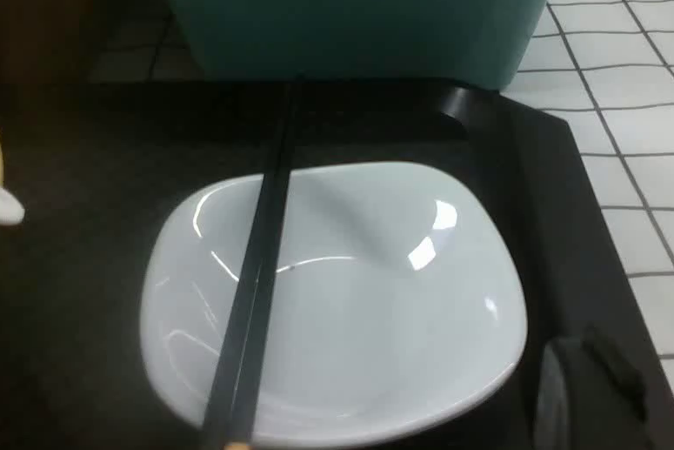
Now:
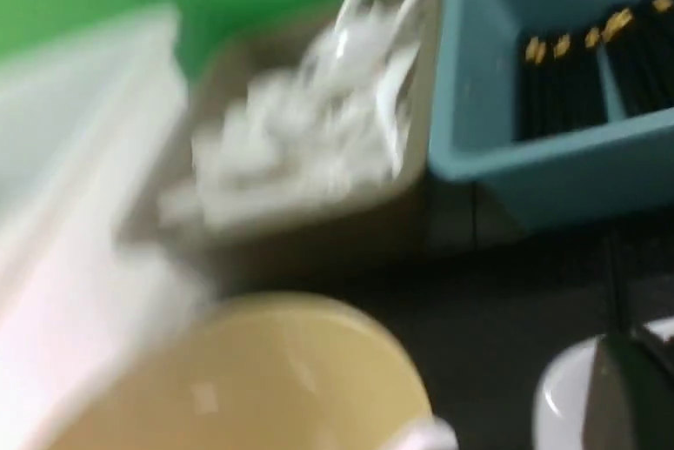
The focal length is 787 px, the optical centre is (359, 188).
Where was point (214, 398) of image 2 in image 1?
out of view
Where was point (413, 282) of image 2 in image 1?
[52, 104]
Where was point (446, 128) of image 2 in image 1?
out of view
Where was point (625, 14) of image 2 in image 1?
out of view
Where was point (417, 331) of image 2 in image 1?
[39, 153]
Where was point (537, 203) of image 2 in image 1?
[223, 36]
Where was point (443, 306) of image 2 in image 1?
[80, 134]
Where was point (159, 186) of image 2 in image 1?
out of view
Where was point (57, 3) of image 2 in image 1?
out of view
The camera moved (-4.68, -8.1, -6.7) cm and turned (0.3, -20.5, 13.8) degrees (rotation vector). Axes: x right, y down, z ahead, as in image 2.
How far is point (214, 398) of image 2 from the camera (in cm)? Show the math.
Same point in image 1: out of view, so can't triangulate
Estimated depth ~ 43.2 cm
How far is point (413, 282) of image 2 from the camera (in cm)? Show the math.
Same point in image 1: (52, 104)
Lens distortion: small
Corrected for the turn = (52, 104) rotated by (-0.3, 20.5, -13.8) degrees = (336, 152)
Shift in y = 152 - 282 = -130 px
Pixels from centre = 152 - 188 = -36 px
Depth = (focal length * move down - pixels from centre * move ahead) / shift = (787 * (-8.1) - (-36) * (-6.7)) / (-130) = (-6374.7 - 241.2) / (-130) = -6615.9 / (-130) = 50.9 cm
